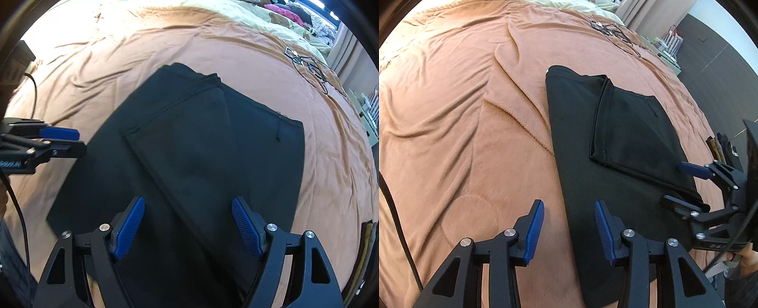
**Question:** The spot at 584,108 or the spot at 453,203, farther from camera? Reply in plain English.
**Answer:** The spot at 584,108 is more distant.

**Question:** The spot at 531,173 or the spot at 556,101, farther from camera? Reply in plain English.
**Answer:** The spot at 556,101 is more distant.

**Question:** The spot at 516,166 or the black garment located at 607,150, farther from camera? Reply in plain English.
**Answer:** The black garment located at 607,150 is more distant.

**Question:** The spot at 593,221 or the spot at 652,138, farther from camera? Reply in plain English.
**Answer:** The spot at 652,138 is more distant.

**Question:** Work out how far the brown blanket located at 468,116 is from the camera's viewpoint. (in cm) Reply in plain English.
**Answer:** It's 14.5 cm away.

